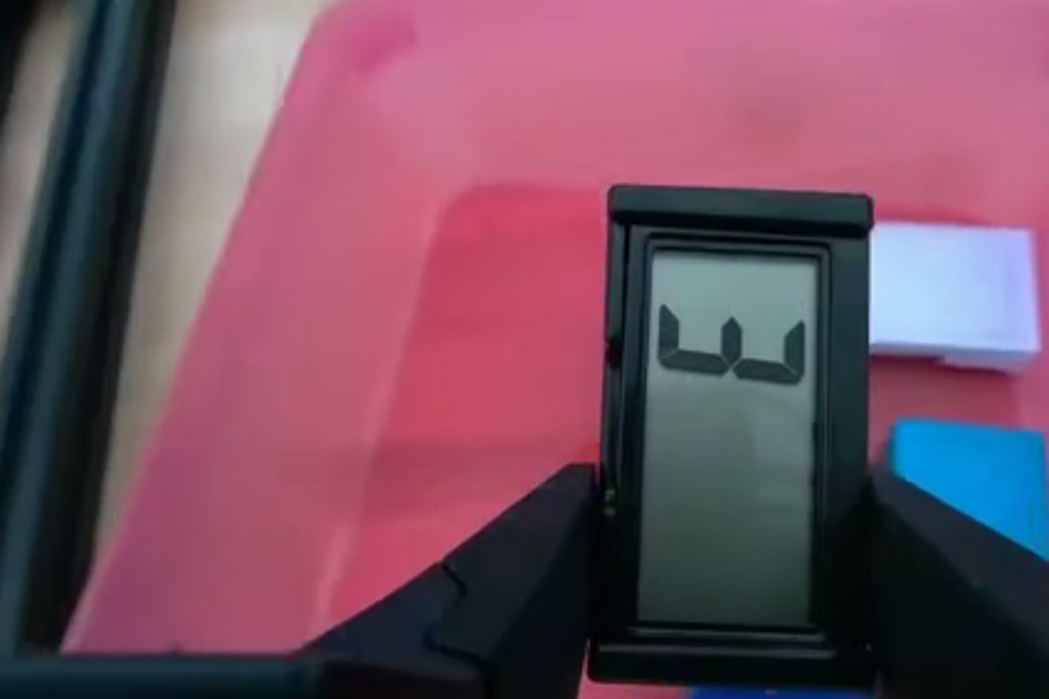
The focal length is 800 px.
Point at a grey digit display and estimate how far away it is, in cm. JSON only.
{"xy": [729, 329], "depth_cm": 10.5}
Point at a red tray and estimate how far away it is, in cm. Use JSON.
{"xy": [477, 206], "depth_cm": 24.6}
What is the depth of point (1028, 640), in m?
0.063
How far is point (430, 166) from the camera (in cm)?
24.4
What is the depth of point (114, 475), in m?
0.219
